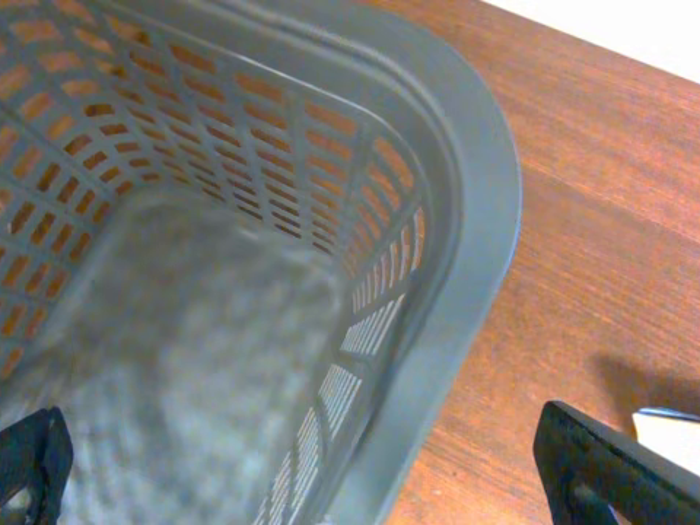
> depth from camera for pixel x=435, y=269
14.6 cm
> What distance separates pixel x=21, y=110 from the camera?
28.7 cm
> Is pixel x=130, y=201 at less than 80 cm from the camera?
yep
> Please tell me the depth of pixel x=649, y=425 as seen from the camera.
38.6 cm
> how far apart pixel x=21, y=110 and pixel x=457, y=183
29.2 cm
> How long would a straight line from pixel x=576, y=407 to pixel x=435, y=269 be?
33.1 cm
